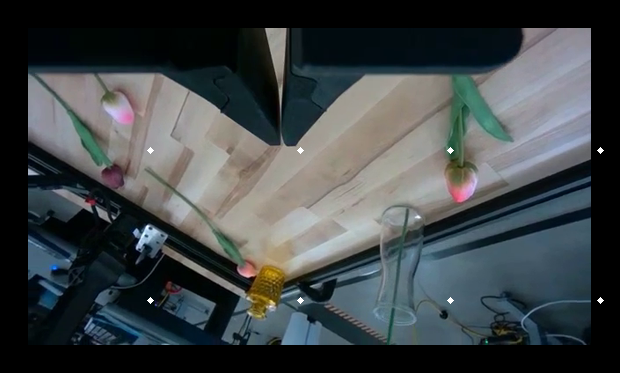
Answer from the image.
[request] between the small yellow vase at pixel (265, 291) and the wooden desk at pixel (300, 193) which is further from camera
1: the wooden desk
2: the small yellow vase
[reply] 2
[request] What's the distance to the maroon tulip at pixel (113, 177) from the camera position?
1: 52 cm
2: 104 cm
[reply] 1
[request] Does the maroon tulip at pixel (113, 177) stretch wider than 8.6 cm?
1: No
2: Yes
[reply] 1
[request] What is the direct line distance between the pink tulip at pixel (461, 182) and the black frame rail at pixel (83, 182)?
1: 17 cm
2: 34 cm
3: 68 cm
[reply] 3
